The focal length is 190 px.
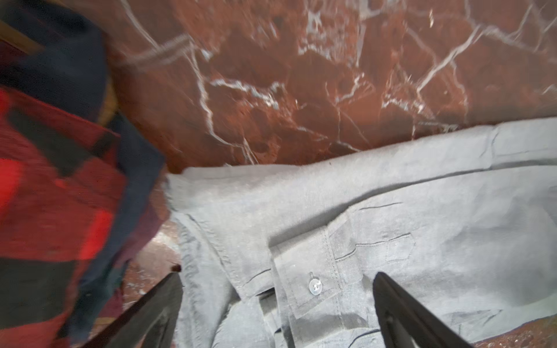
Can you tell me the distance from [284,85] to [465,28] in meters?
0.181

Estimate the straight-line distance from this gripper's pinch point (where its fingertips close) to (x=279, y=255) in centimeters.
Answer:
6.9

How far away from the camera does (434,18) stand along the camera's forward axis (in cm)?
17.6

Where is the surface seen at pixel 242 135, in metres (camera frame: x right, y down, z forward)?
(-0.030, -0.030, 0.164)

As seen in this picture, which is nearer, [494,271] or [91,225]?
[91,225]

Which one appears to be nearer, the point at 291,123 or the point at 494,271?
the point at 291,123

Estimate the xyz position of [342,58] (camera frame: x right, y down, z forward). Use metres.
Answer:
(0.055, -0.092, 0.168)

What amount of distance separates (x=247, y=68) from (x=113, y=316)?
0.227 meters

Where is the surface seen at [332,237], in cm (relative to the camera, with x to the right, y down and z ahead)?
(4.9, 5.4, 17.6)

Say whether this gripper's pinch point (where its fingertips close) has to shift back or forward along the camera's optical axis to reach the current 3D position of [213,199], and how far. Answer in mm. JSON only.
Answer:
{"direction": "forward", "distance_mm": 44}

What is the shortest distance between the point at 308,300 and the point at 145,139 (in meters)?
0.179

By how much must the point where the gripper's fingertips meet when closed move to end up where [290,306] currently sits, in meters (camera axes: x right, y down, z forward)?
(0.012, 0.057, 0.075)

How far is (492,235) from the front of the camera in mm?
212

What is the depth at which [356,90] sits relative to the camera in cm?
17.5

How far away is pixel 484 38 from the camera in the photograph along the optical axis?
18.8cm

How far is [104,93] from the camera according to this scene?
0.124 meters

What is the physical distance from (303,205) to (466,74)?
20.2cm

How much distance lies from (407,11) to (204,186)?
0.219m

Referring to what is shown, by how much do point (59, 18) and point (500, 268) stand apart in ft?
1.435

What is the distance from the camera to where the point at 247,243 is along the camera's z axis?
6.42 inches

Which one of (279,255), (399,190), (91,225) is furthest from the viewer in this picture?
(399,190)

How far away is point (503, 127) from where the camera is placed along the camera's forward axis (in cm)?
19.3

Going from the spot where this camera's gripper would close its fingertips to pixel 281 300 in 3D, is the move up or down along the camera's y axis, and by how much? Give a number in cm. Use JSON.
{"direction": "down", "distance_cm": 5.3}

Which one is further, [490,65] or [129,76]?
[490,65]

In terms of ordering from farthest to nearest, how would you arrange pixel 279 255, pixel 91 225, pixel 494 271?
pixel 494 271 → pixel 279 255 → pixel 91 225

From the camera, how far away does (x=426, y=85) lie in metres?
0.186

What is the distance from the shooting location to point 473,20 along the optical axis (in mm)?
183
